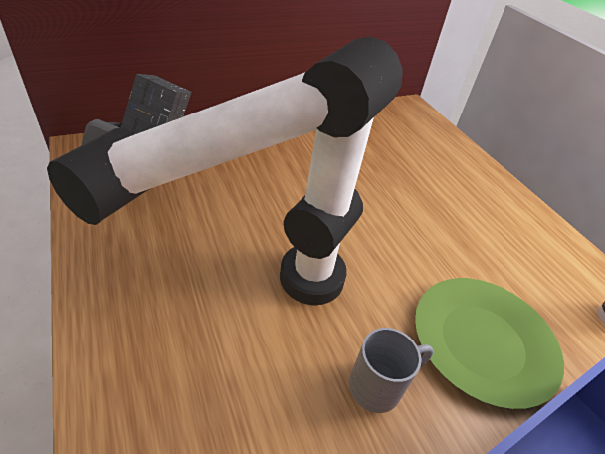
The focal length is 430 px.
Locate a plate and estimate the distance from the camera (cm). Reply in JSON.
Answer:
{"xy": [490, 342], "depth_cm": 65.7}

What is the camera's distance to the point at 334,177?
521mm

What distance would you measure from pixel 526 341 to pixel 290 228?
41.0cm

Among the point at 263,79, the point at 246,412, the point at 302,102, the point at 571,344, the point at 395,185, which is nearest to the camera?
the point at 302,102

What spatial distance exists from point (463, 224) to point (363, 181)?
0.722 ft

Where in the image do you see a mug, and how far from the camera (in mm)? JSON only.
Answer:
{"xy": [390, 363], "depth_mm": 599}

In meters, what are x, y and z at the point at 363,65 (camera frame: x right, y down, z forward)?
(0.061, -0.162, 0.425)

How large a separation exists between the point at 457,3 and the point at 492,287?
1583 millimetres

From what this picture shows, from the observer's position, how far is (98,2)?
2.549 ft

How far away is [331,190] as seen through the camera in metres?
0.54

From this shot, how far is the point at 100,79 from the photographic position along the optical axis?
0.87 metres

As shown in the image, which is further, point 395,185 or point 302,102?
point 395,185

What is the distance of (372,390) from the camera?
20.88 inches

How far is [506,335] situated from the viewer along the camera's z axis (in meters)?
0.67

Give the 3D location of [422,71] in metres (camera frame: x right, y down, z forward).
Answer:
(0.336, -0.436, 1.193)

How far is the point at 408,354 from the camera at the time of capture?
557mm

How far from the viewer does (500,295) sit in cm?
71.2

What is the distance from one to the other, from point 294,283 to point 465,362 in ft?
0.91
